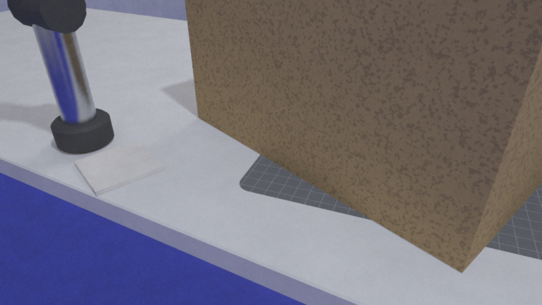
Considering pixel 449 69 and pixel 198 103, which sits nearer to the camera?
pixel 449 69

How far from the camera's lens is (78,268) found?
1.13 m

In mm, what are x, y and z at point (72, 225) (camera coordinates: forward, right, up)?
(1287, -651, -239)

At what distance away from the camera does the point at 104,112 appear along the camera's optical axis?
1.712 ft

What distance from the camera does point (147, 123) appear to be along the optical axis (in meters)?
0.57

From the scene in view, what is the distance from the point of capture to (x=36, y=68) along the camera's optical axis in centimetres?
77.9

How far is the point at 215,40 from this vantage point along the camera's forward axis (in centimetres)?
47.9

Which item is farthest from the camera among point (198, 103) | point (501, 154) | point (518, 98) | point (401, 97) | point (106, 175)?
point (198, 103)

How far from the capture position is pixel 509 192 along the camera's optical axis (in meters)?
0.33

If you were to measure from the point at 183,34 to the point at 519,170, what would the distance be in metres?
0.86

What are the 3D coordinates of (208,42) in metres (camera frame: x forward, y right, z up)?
(0.491, -0.078, 0.138)

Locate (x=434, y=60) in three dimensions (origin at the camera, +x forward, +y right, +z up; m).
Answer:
(0.281, 0.117, 0.066)

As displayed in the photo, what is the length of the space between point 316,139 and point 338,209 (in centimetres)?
7.5

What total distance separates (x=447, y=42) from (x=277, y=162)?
0.25 meters

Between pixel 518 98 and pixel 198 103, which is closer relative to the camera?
pixel 518 98

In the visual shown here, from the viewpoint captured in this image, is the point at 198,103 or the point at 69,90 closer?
the point at 69,90

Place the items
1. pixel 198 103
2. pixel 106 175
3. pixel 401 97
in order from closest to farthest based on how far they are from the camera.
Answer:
1. pixel 401 97
2. pixel 106 175
3. pixel 198 103

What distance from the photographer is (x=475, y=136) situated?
0.28 metres

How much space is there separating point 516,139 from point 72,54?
1.481 feet

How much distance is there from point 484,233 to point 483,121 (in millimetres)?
110

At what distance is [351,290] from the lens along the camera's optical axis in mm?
314

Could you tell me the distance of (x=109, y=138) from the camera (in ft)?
1.69

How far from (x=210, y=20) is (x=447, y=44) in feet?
0.96
